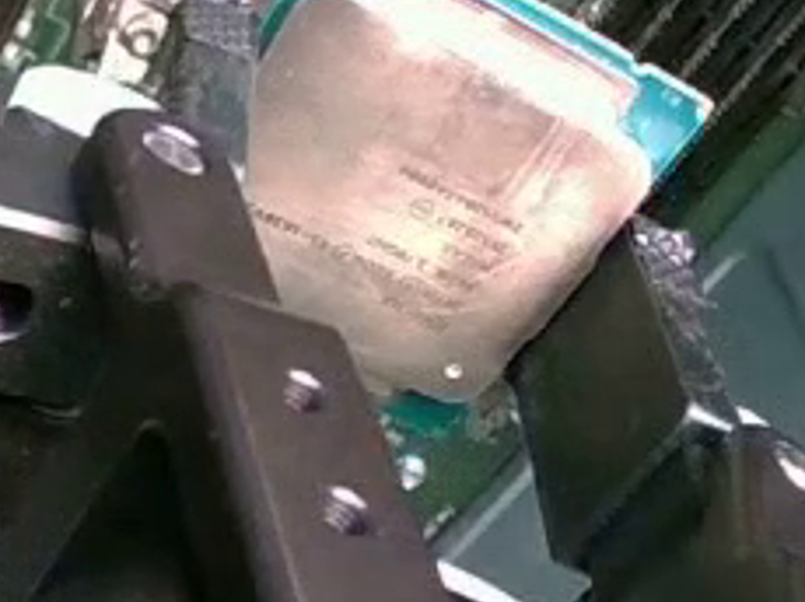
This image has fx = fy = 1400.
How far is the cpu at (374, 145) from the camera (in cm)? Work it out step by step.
True span ≈ 4.2 cm
Opposite edges: (253, 76), (590, 269)
Span in the image = sqrt((590 - 253)^2 + (269 - 76)^2) = 388 px
Depth = focal length * true span / span in the image = 1400 * 4.2 / 388 = 15.2 cm
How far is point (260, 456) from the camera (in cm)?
7.8
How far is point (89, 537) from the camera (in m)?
0.09
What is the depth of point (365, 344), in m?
0.15
